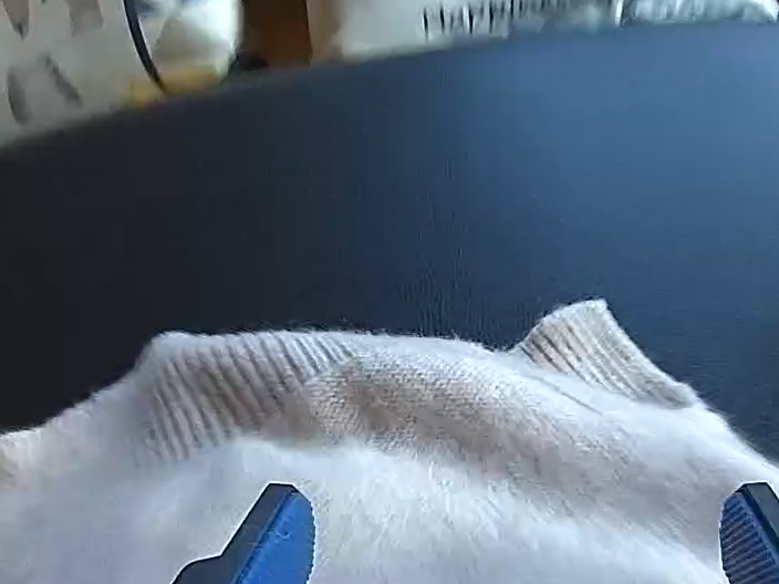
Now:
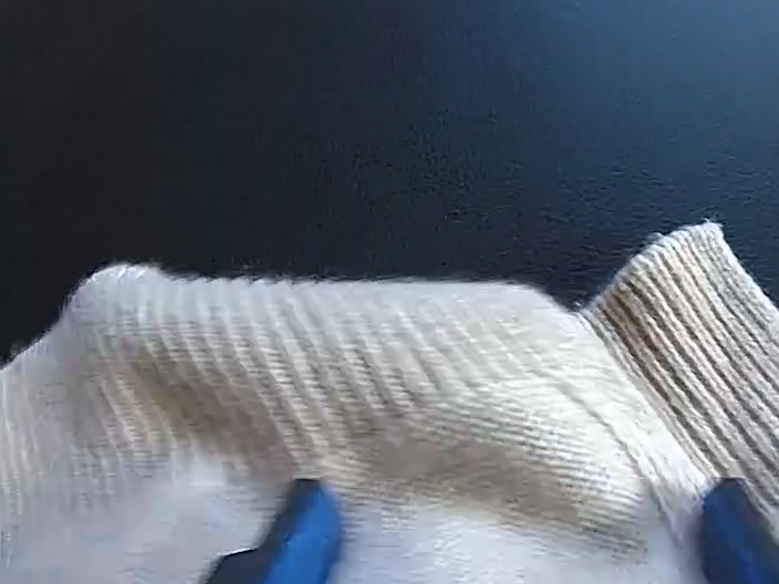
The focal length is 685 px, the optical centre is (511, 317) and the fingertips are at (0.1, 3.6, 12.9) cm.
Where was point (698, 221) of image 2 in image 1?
[589, 298]
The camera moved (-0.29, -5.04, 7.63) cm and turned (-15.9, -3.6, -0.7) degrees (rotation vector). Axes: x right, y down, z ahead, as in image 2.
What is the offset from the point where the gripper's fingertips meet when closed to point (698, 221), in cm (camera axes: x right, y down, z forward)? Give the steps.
Match in image 1: (589, 298)
Lens distortion: small
Without the rotation = (589, 298) rotated by (15.9, 3.6, 0.7) degrees = (640, 101)
Parallax in y = 101 - 221 = -120 px
Pixels from centre = 101 - 317 = -216 px
Depth = (focal length · move down - pixels from centre · move ahead) / parallax = (685 · (-5.04) - (-216) · 7.63) / (-120) = (-3452.4 - (-1648.08)) / (-120) = -1804.32 / (-120) = 15.0 cm
Right of the camera = (x - centre x) · depth / focal length = (698 - 511) · 15.0 / 685 = 4.1 cm
Down from the camera = (y - centre y) · depth / focal length = (221 - 317) · 15.0 / 685 = -2.1 cm
From the fingertips = (right, down, depth) - fingertips = (4.1, -2.1, 15.0) - (0.1, 3.6, 12.9) = (4.0, -5.7, 2.1) cm
Between the fingers? no
